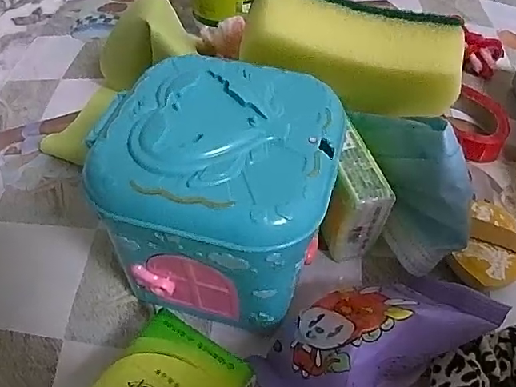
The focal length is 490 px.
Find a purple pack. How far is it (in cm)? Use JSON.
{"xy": [358, 343], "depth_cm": 16.1}
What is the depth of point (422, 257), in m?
0.210
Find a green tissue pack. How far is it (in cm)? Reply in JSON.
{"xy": [175, 386], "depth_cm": 17.4}
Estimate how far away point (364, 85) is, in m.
0.195
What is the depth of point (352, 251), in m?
0.229
